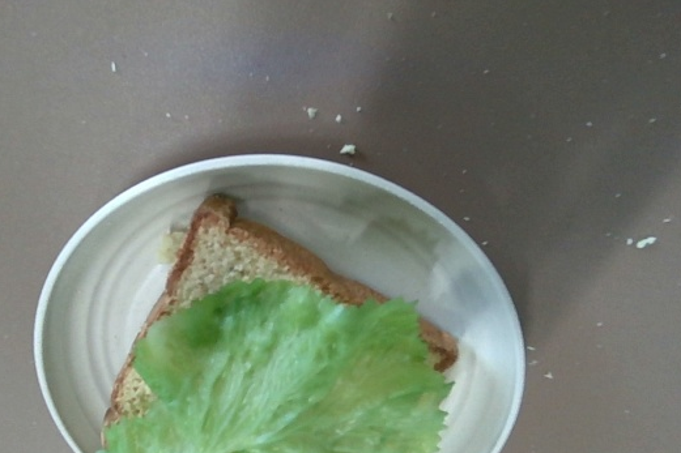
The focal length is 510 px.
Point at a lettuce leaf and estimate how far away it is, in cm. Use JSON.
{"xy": [290, 381], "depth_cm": 15.9}
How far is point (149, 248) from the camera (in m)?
0.20
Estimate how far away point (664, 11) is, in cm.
15.7
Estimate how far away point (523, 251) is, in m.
0.20
